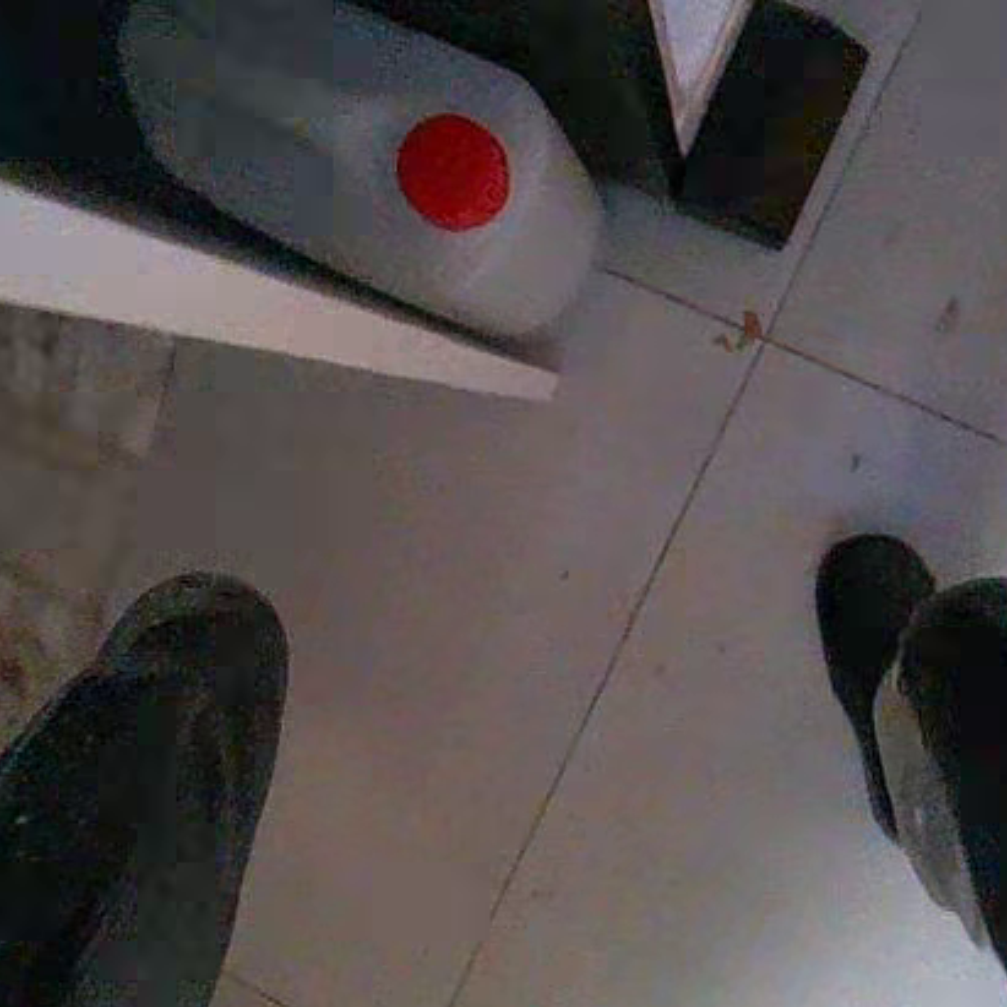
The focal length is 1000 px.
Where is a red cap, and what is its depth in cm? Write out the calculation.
Pixel: (449, 158)
Edge pixels: (398, 171), (508, 171)
Size in the image = 508 − 398 = 110 px
Real size ≈ 4.2 cm
Distance from the camera = focal length × real size / size in the image = 1000 × 4.2 / 110 = 38.2 cm
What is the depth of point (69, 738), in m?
0.07
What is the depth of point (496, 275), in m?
0.43
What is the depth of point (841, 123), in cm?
57.2
